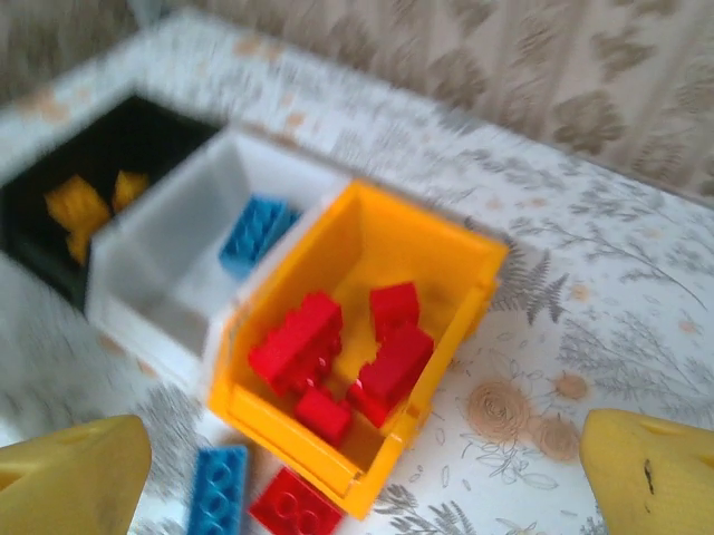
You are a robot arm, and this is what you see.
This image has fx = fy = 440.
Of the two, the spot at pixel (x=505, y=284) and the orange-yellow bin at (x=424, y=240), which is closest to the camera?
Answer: the orange-yellow bin at (x=424, y=240)
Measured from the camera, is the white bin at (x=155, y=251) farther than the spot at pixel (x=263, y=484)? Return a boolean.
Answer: true
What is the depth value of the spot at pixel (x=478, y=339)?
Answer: approximately 33 centimetres
